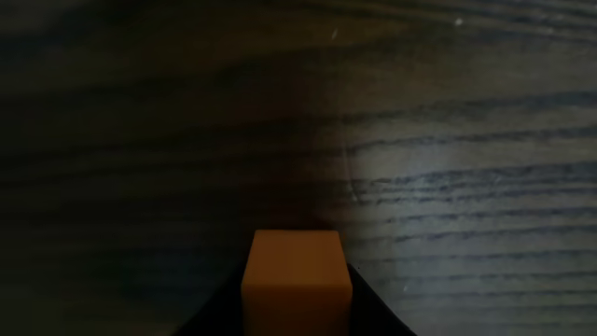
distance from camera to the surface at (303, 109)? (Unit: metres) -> Somewhere near 0.084 metres.
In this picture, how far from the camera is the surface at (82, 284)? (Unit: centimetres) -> Looks like 9.9 centimetres.
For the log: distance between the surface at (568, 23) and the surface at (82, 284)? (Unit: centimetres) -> approx 16.3 centimetres
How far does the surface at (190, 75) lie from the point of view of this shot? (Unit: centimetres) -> It's about 8.1 centimetres away.
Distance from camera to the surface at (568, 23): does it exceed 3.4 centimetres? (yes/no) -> yes
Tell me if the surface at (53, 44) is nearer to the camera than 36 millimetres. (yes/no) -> no
